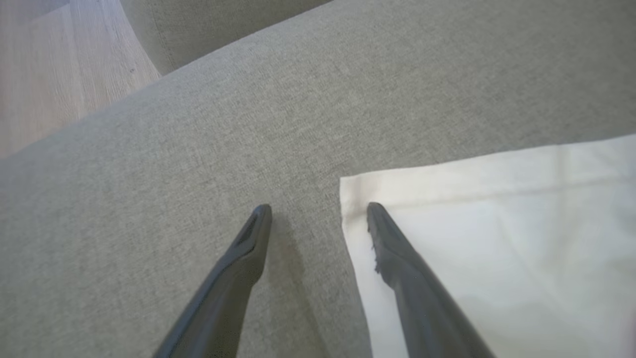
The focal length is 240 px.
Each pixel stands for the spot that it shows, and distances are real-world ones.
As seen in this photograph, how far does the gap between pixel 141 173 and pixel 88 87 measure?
677 millimetres

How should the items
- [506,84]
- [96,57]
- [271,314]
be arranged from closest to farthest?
[271,314] < [506,84] < [96,57]

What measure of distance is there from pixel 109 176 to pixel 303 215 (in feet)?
0.316

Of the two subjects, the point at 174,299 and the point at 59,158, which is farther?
the point at 59,158

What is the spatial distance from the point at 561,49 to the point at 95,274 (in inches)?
9.50

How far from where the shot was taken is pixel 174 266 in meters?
0.096

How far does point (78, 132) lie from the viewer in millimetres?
124

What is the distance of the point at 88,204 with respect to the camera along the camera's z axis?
4.25 inches

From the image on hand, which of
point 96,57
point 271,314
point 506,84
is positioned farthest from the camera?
point 96,57

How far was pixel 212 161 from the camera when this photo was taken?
0.112 meters

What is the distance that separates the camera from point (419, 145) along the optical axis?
0.346 ft

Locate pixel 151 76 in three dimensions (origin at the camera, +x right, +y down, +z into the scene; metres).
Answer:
(-0.386, -0.264, 0.551)

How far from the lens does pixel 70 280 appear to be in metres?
0.097

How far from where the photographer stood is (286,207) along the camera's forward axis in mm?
103

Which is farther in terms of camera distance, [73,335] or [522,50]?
[522,50]

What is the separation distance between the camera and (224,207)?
104 millimetres

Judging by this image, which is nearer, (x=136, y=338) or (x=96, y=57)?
(x=136, y=338)

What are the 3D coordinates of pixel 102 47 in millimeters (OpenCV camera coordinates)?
(-534, -353, 573)

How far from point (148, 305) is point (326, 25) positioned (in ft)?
0.527

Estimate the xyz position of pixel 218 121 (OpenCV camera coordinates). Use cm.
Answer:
(-4.9, -3.4, 11.9)

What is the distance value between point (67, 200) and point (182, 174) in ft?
0.189

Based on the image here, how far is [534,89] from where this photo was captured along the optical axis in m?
0.111
